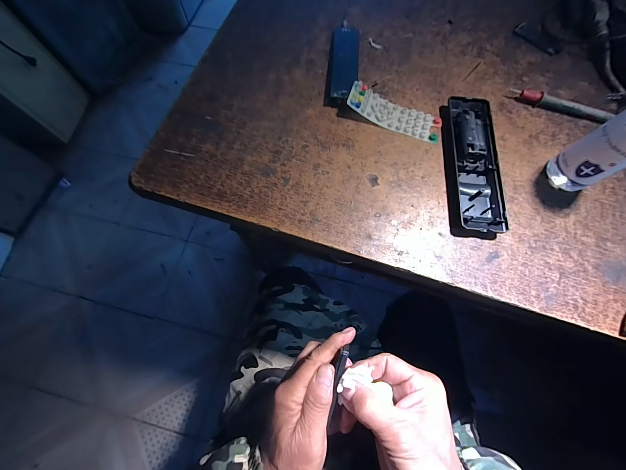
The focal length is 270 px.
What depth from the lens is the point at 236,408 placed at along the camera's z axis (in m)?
0.409

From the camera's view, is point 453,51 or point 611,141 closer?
point 611,141

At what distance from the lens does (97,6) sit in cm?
117.7

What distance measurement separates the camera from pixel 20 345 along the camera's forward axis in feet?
2.744

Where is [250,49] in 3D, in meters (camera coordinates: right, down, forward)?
(-0.068, -0.200, 0.288)

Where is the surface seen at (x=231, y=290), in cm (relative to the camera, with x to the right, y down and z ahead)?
(-28.7, 19.3, 93.8)

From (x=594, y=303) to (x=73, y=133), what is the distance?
156.8cm

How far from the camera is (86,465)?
2.466ft

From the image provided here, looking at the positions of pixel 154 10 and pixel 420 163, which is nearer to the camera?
pixel 420 163

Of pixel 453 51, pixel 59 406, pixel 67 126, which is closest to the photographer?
pixel 453 51

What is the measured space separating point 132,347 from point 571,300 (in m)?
1.045

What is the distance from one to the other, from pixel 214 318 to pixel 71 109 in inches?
40.64

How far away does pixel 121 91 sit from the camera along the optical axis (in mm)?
1302

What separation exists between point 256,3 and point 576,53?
1.237ft

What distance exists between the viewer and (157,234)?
3.229ft

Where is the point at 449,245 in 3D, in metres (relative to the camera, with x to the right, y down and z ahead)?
(0.117, 0.009, 0.228)

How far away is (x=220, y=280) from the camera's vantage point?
0.951 m

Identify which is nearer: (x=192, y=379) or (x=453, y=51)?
(x=453, y=51)

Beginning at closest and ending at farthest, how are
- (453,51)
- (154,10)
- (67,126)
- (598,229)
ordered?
1. (598,229)
2. (453,51)
3. (67,126)
4. (154,10)

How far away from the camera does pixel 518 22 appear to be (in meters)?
0.325

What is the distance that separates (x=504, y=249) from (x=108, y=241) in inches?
45.86

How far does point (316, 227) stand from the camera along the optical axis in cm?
22.8

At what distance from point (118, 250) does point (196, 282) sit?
30.4cm
